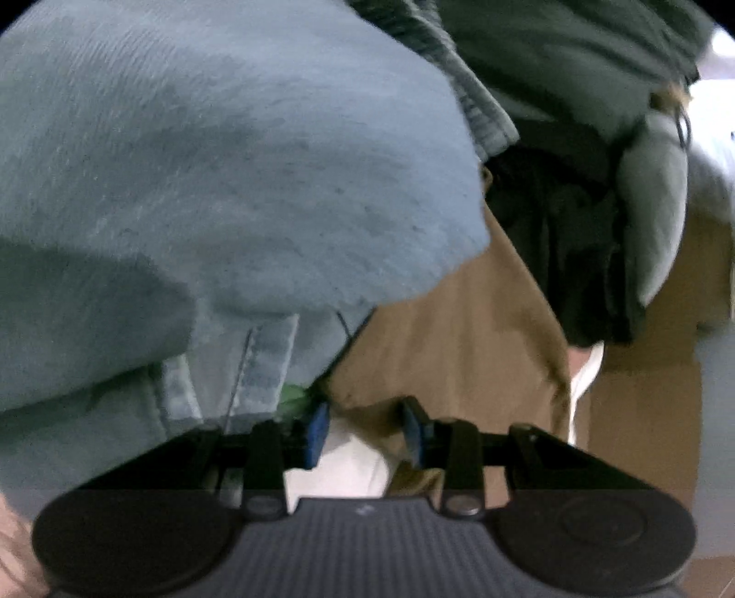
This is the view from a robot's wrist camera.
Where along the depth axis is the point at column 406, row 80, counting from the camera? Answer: Roughly 0.072 m.
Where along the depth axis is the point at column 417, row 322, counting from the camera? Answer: Roughly 0.170 m.
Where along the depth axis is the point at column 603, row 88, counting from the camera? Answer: Roughly 0.196 m.
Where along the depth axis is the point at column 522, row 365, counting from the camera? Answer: Roughly 0.239 m.
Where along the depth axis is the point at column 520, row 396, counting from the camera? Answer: Roughly 0.240 m.
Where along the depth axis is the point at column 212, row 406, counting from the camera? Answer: Roughly 0.114 m.
